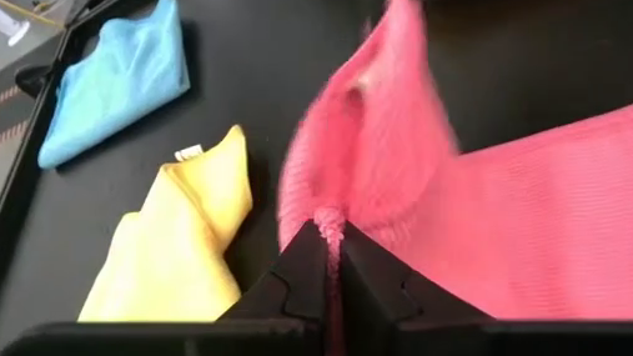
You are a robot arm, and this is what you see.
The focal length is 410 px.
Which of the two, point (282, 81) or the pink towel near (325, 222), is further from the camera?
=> Point (282, 81) is the more distant one.
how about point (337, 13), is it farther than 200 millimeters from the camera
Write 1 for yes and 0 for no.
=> 1
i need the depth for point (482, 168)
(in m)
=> Point (482, 168) sits about 0.209 meters away.
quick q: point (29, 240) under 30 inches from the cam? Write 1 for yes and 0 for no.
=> 1
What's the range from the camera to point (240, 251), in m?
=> Roughly 0.266 meters from the viewpoint.
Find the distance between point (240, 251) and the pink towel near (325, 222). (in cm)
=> Around 17.5 centimeters, point to point.
